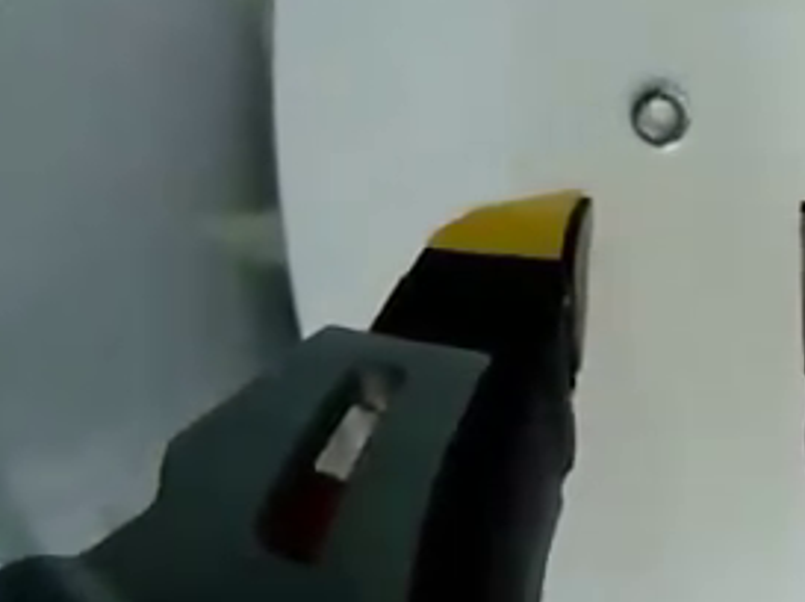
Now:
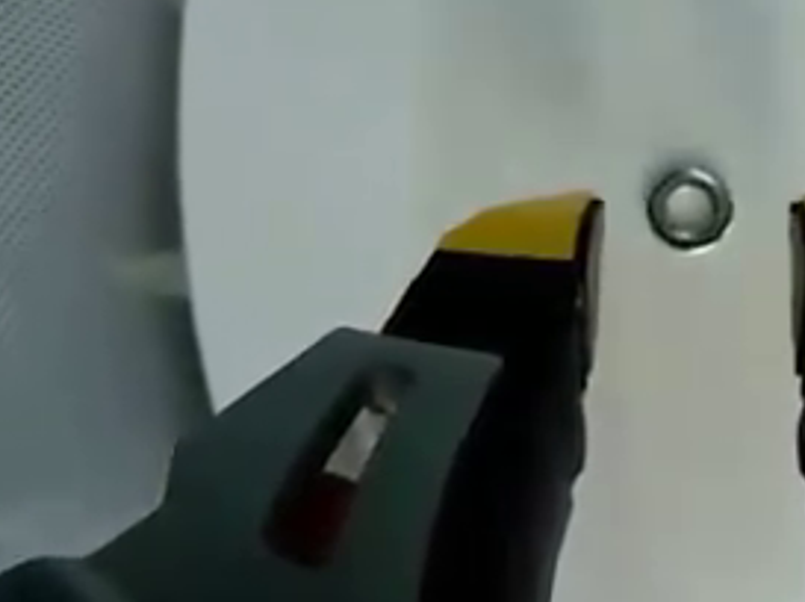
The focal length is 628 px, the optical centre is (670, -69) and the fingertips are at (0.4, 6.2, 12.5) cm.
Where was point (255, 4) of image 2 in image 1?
out of view
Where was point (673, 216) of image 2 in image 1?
[650, 119]
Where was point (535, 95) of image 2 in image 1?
[547, 65]
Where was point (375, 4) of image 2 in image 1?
out of view
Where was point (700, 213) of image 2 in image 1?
[669, 118]
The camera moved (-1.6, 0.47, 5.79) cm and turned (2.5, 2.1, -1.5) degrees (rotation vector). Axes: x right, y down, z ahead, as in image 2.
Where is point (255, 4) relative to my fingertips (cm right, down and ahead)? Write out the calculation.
Same point in image 1: out of view, so can't triangulate
Depth by eye ~ 15.8 cm
Right of the camera ~ -12.5 cm
Down from the camera ~ 2.2 cm
Offset = (right, down, depth) - fingertips = (-12.5, 2.2, 15.8) - (0.4, 6.2, 12.5) = (-12.9, -4.0, 3.3) cm
Would the fingertips close on that exact spot? no
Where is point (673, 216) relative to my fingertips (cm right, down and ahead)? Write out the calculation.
Same point in image 1: (650, 119)
Lens distortion: too large to triangulate
Depth by eye ~ 13.3 cm
Right of the camera ~ 0.1 cm
Down from the camera ~ 6.5 cm
Offset = (right, down, depth) - fingertips = (0.1, 6.5, 13.3) - (0.4, 6.2, 12.5) = (-0.3, 0.3, 0.8) cm
Would the fingertips close on that exact spot? maybe
